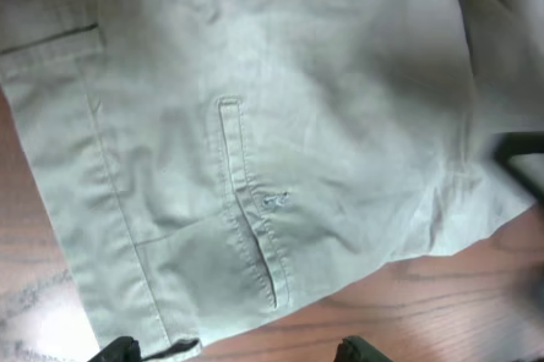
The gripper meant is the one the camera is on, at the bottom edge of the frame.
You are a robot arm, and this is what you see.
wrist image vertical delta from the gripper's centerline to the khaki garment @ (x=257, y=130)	up 1.1 cm
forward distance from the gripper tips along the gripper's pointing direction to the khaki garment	17.6 cm
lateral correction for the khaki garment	right
